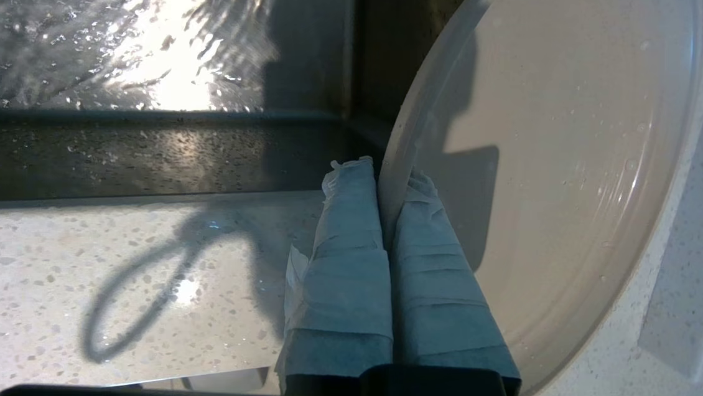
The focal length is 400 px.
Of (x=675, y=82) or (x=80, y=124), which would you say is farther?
(x=80, y=124)

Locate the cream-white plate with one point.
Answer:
(564, 126)

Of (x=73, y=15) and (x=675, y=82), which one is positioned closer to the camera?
(x=675, y=82)

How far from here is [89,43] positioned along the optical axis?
33.8 cm

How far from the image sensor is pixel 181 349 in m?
0.21

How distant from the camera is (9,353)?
189 mm

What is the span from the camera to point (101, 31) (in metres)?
0.34

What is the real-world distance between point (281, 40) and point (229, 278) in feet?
0.84

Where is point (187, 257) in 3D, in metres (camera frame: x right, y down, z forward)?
(-0.083, 0.030, 0.199)

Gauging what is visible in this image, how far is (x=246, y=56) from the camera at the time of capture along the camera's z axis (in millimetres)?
374

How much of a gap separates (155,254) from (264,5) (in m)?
0.27

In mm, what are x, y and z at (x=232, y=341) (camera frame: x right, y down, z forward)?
(-66, 79, 218)

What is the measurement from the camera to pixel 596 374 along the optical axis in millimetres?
290

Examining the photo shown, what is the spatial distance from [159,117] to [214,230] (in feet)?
0.71

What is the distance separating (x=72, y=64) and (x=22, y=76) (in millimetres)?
40

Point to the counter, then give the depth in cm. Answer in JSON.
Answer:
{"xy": [66, 263], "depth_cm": 18.4}

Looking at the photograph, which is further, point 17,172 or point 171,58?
point 171,58

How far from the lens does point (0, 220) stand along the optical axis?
0.17 m

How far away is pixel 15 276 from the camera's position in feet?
0.59
